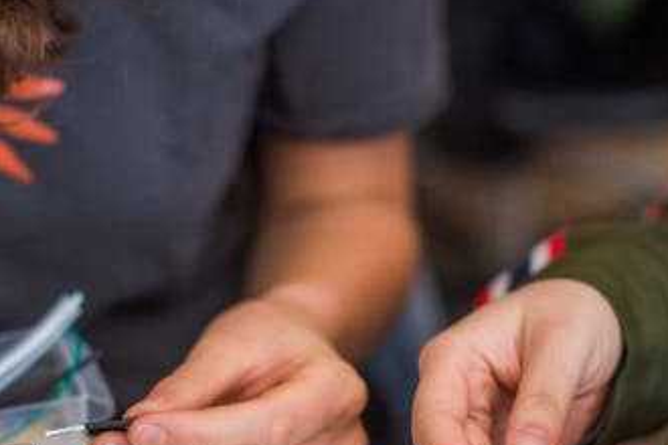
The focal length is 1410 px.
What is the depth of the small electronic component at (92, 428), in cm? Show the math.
Edges: (46, 436), (129, 422)
Real size ≈ 4.4 cm
Size in pixels = √((129 - 46)² + (436 - 422)²) = 84 px
Depth = focal length × real size / size in pixels = 1410 × 4.4 / 84 = 73.9 cm
